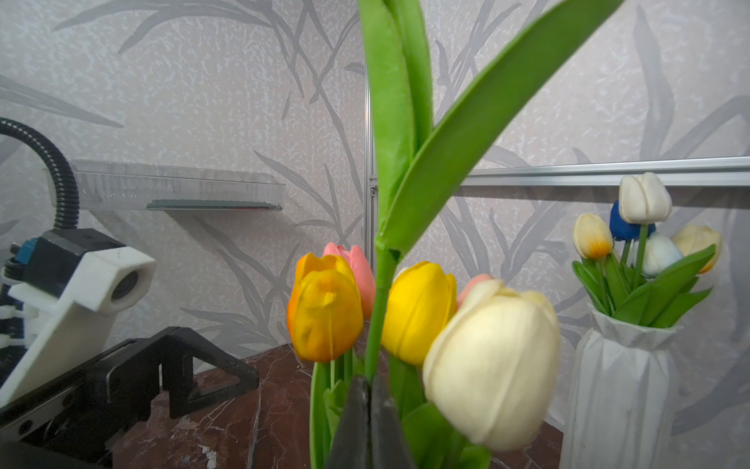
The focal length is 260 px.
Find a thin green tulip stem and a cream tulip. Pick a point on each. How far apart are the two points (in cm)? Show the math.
Thin green tulip stem: pixel (644, 227), depth ~ 25.1 cm
Cream tulip: pixel (644, 196), depth ~ 24.1 cm
Gap across the image ~ 2.8 cm
Depth gap = 25.1 - 24.1 = 1.0 cm
Total distance = sqrt(gap across the image**2 + depth gap**2) = sqrt(2.8**2 + 1.0**2) = 3.0 cm
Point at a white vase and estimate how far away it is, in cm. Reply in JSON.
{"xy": [623, 383], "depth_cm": 26.1}
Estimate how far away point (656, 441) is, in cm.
25.7
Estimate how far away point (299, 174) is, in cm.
71.4
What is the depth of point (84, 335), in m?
0.161
